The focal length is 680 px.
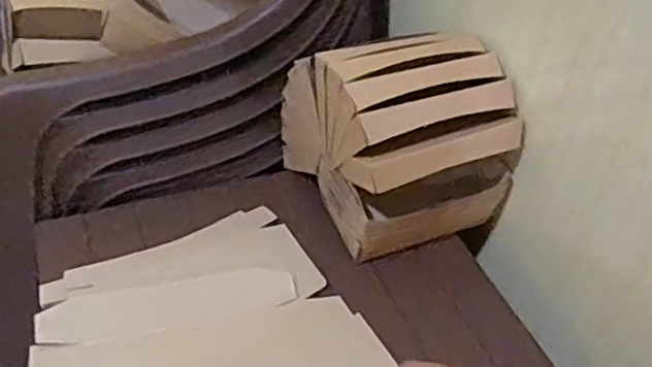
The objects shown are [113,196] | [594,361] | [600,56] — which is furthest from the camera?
[113,196]

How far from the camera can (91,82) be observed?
30.56 inches

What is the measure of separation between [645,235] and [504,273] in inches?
8.06

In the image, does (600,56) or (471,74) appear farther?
(471,74)

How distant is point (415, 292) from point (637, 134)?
0.258 meters

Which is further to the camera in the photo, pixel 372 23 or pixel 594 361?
pixel 372 23

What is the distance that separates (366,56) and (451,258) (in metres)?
0.233

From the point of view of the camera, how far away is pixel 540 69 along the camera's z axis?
27.07 inches

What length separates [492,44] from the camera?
74.3cm

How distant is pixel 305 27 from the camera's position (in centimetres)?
81.5

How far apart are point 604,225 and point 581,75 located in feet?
0.468

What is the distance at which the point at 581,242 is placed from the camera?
669mm

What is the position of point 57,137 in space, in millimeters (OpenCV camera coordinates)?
(-304, -52, 770)

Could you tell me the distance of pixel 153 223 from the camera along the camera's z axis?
31.29 inches

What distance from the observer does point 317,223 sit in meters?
0.769

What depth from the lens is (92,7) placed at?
2.777 ft

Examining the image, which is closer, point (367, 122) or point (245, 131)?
point (367, 122)

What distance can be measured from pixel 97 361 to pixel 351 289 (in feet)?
0.828

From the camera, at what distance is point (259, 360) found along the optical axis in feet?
2.096

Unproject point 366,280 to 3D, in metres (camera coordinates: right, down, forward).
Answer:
(0.042, 0.101, 0.705)

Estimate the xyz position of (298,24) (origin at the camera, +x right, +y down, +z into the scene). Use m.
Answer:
(-0.033, -0.190, 0.812)

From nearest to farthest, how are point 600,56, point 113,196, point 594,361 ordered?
point 600,56
point 594,361
point 113,196
